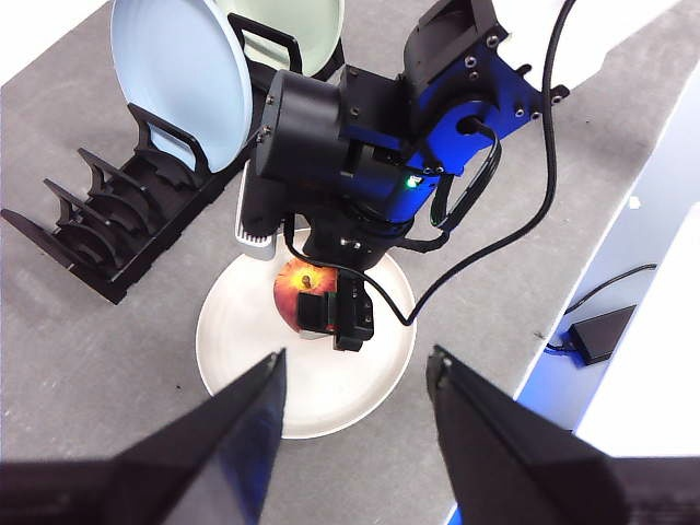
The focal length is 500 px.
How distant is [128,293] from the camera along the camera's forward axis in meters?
0.520

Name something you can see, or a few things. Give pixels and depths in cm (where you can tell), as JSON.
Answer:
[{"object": "blue plate", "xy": [181, 71], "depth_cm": 53.5}, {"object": "rack", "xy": [109, 235]}, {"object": "apple", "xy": [294, 289], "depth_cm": 39.0}]

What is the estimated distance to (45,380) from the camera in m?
0.484

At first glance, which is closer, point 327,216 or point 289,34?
point 327,216

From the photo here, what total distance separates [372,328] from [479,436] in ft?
0.839

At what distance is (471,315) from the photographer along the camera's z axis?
0.463 m

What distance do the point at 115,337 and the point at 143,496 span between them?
1.601 feet

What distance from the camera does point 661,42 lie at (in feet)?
1.964

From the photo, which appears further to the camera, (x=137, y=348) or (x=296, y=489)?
(x=137, y=348)

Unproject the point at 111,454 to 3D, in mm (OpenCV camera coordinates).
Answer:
(-219, 169, 443)

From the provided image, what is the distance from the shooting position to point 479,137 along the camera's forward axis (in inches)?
10.19

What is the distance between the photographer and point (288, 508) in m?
0.404

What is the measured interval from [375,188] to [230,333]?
26.1 centimetres

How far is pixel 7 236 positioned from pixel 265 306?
33.3 centimetres

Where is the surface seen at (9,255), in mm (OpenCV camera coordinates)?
(-393, -9, 562)

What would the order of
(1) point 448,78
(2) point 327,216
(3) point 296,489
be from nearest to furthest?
(1) point 448,78
(2) point 327,216
(3) point 296,489

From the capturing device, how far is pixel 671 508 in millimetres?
52

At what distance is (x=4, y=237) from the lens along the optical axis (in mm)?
576
